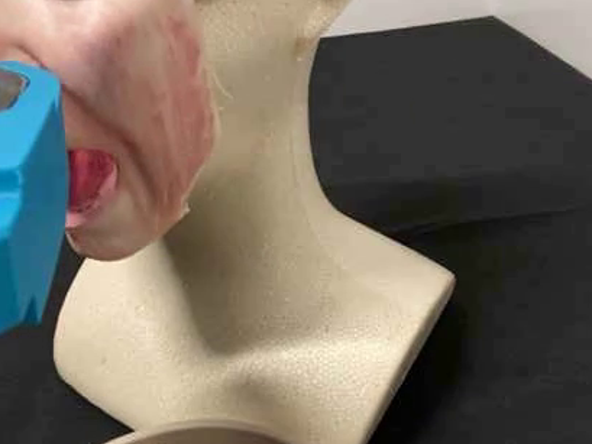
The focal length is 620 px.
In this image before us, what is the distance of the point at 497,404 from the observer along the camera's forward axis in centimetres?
34.5

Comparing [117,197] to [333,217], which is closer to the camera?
[117,197]

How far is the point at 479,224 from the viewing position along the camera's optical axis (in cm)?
48.1

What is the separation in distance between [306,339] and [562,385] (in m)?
0.146

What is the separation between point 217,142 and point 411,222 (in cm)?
26.6

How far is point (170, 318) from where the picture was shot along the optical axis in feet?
1.090

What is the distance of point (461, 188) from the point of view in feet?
1.725

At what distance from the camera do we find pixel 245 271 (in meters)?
0.310

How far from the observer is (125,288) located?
0.354m

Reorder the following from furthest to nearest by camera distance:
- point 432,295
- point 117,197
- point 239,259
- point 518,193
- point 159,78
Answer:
point 518,193
point 432,295
point 239,259
point 117,197
point 159,78

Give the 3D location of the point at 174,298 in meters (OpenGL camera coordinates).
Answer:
(-0.065, -0.041, -0.331)

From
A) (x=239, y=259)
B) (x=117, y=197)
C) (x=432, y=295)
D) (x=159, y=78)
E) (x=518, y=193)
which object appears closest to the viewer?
(x=159, y=78)

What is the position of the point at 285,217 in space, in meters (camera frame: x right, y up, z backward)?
(-0.005, 0.002, -0.303)

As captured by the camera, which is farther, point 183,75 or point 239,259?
point 239,259

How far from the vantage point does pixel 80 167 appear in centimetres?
23.1

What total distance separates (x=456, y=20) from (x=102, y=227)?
0.765 m

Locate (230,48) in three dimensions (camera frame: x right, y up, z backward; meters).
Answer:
(-0.025, 0.067, -0.235)

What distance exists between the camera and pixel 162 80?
21.4 centimetres

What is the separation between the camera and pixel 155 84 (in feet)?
0.699

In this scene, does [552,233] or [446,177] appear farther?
[446,177]

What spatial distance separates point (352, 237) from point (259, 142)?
0.098 meters

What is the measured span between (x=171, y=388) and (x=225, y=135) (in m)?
0.144

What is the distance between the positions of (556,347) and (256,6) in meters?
0.266
